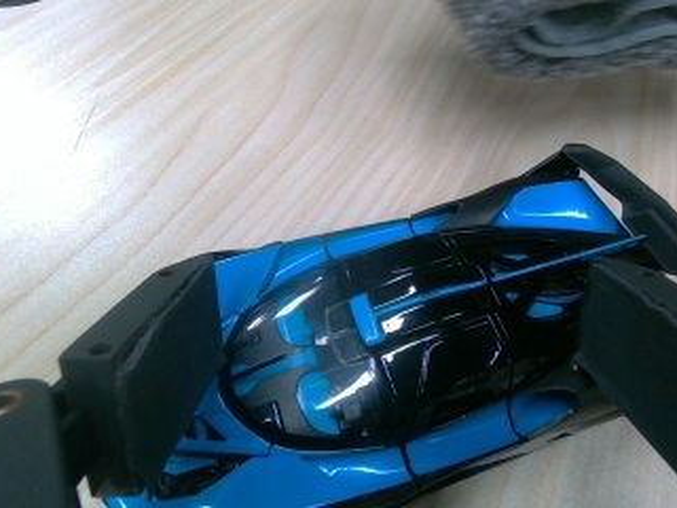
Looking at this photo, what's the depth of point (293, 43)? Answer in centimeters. 20.5 centimeters
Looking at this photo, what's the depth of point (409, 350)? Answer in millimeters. 81 millimeters
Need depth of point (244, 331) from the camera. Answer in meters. 0.091 meters
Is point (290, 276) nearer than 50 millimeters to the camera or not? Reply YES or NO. NO
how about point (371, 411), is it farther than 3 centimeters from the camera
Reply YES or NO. YES
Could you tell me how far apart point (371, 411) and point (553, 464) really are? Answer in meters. 0.062 meters
